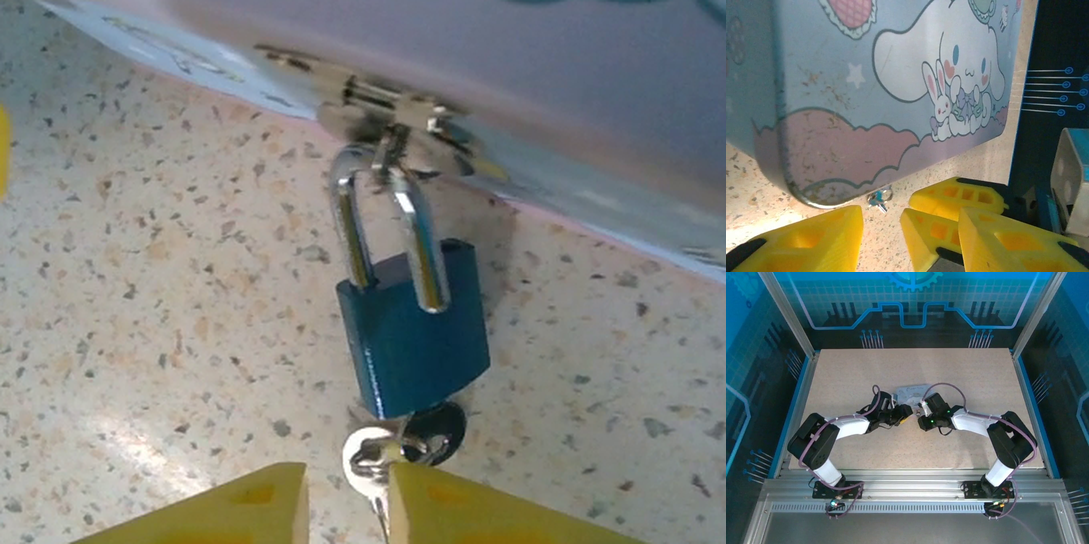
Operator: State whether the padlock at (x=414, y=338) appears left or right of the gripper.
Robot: right
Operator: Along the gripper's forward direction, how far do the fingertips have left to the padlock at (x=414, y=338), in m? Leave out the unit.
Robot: 0.023
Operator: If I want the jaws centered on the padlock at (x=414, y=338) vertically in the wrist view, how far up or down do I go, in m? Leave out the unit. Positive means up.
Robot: 0.012
